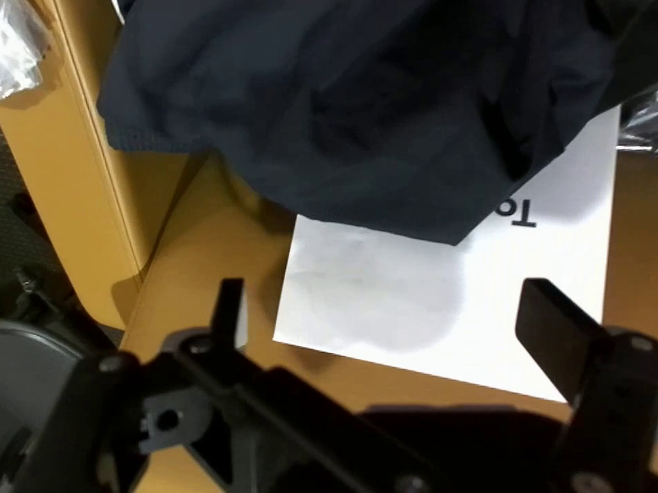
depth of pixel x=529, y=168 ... 28.7 cm.
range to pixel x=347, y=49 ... 24.2 cm.
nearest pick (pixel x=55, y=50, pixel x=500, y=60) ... Pixel x=500, y=60.
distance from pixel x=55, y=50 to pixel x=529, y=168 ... 31.2 cm.
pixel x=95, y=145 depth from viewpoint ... 37.6 cm.
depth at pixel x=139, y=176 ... 42.1 cm.
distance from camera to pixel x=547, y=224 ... 38.6 cm.
